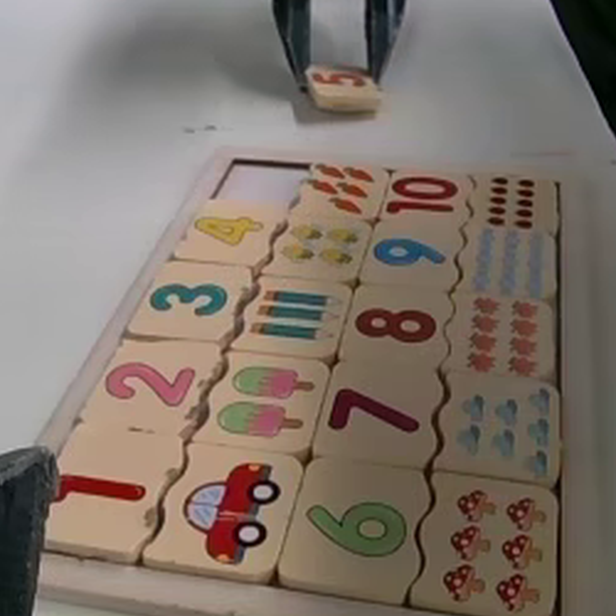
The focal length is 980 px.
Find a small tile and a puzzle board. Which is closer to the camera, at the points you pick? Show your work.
Small tile: pixel (486, 535), depth ≈ 20.3 cm
Puzzle board: pixel (324, 427), depth ≈ 22.9 cm
Compare the depths: 20.3 < 22.9
Closer to the camera: small tile
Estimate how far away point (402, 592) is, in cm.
19.2
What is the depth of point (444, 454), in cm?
22.2
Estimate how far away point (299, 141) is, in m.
0.364
